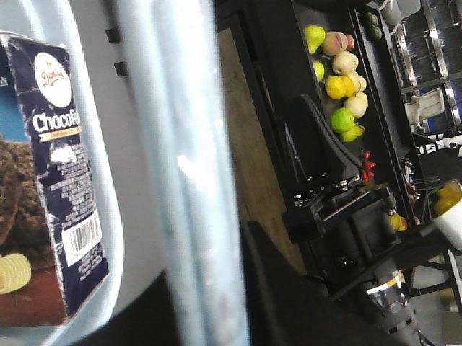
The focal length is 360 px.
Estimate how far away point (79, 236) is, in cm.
15.8
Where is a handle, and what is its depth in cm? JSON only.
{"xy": [188, 179], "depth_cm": 6.0}
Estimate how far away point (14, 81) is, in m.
0.129
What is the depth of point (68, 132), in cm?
15.1
